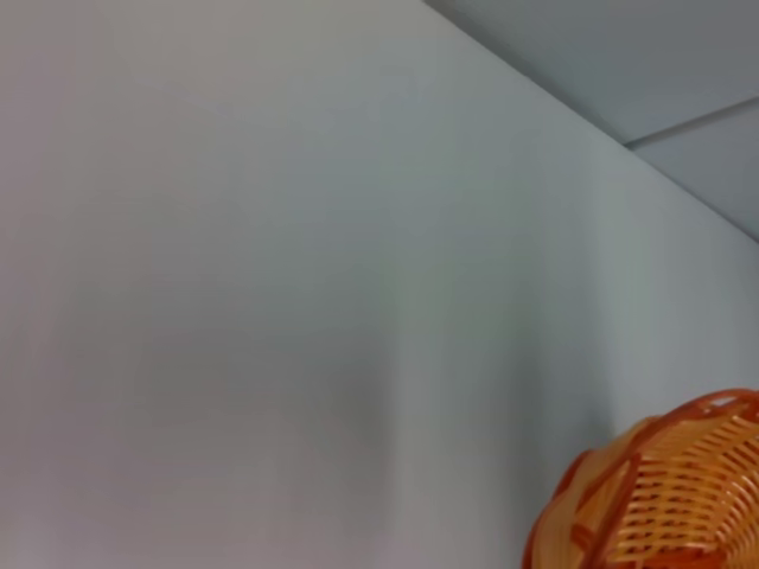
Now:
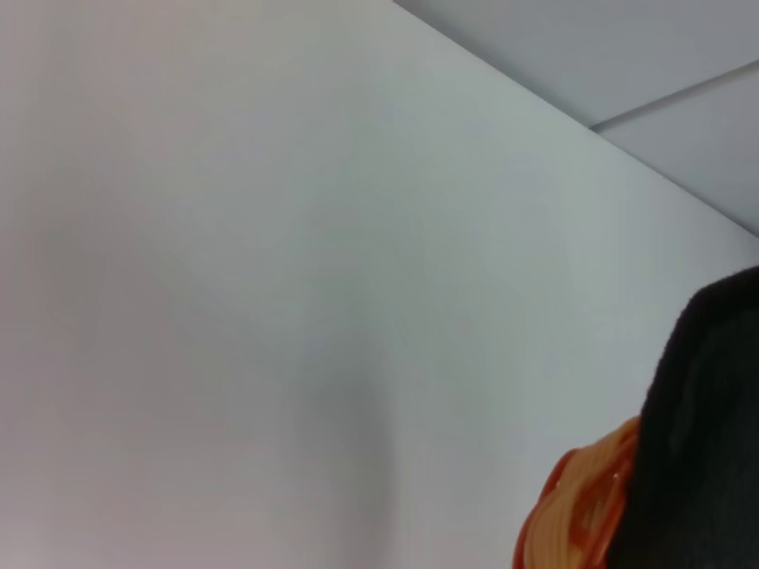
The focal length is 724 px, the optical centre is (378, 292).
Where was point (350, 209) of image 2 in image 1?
[402, 213]
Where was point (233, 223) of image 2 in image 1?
[296, 222]
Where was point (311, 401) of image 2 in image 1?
[362, 393]
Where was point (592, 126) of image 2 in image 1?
[626, 143]
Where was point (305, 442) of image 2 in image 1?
[356, 432]
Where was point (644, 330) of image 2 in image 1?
[671, 342]
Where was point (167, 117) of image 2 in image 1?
[241, 121]
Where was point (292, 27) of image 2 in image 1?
[354, 40]
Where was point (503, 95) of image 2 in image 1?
[545, 111]
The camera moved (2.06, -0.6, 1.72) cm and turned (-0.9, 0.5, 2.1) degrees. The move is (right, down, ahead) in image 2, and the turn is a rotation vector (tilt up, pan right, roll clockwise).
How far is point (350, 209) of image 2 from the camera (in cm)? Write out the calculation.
In image 1: (402, 213)
Lens distortion: small
Without the rotation = (402, 213) rotated by (0.9, -0.5, -2.1) degrees = (393, 201)
Shift in x = 393 - 350 = 43 px
Pixels from centre = 393 - 378 = 15 px
Depth = (focal length * move right - pixels from centre * move ahead) / shift = (724 * 2.06 - 15 * 1.72) / 43 = (1491.44 - 25.8) / 43 = 1465.64 / 43 = 34.1 cm
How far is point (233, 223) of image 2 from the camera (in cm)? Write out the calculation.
In image 1: (296, 222)
Lens distortion: small
Without the rotation = (296, 222) rotated by (0.9, -0.5, -2.1) degrees = (287, 214)
Shift in x = 287 - 233 = 54 px
Pixels from centre = 287 - 378 = -91 px
Depth = (focal length * move right - pixels from centre * move ahead) / shift = (724 * 2.06 - (-91) * 1.72) / 54 = (1491.44 - (-156.52)) / 54 = 1647.96 / 54 = 30.5 cm
